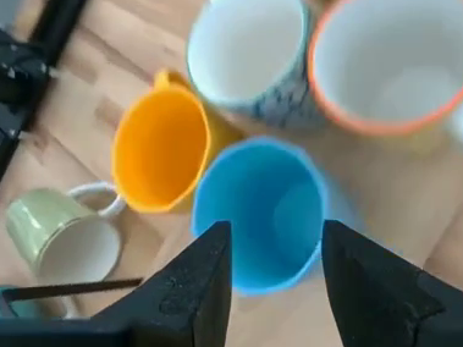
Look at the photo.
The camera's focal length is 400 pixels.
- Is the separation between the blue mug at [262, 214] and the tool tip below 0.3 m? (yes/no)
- yes
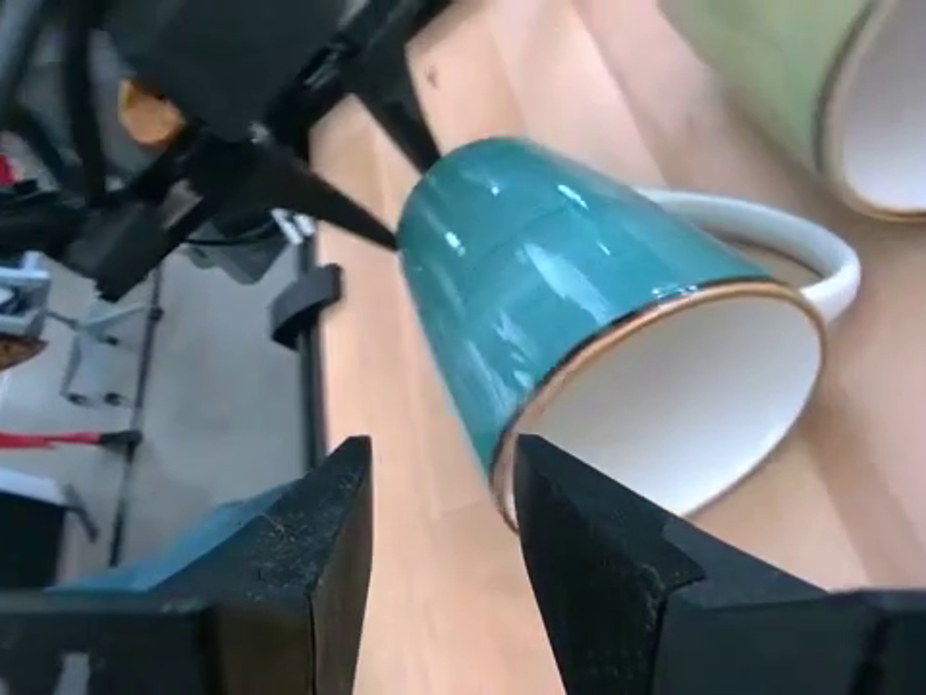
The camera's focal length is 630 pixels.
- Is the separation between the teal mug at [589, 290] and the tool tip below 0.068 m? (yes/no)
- yes
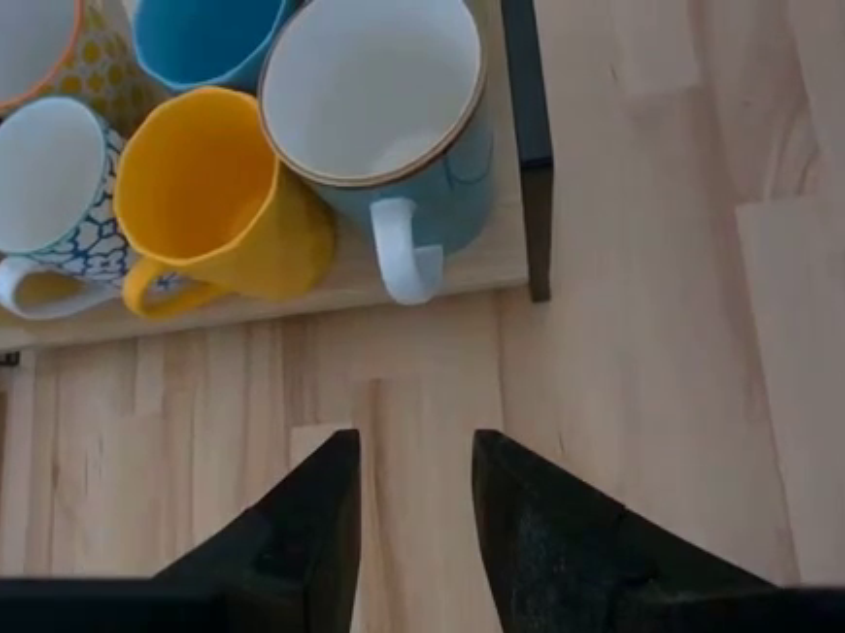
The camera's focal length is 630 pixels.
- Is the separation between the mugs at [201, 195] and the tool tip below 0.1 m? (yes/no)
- no
